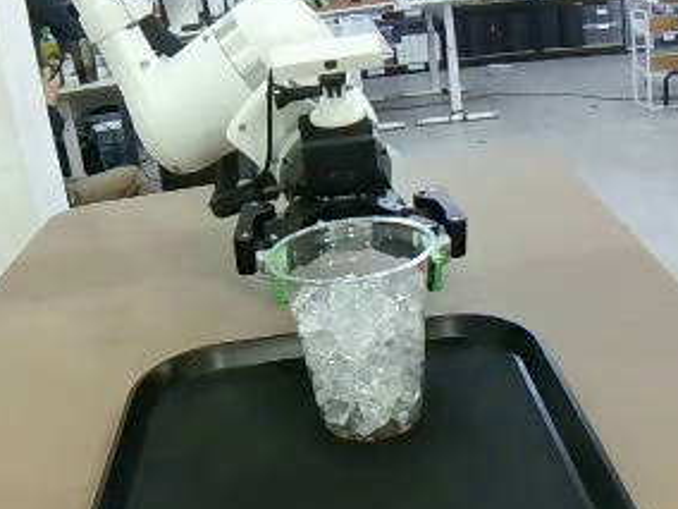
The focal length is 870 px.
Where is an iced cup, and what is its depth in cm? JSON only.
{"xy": [361, 319], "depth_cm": 45.1}
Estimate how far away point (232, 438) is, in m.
0.51
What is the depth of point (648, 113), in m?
4.41
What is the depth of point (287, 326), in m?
0.64
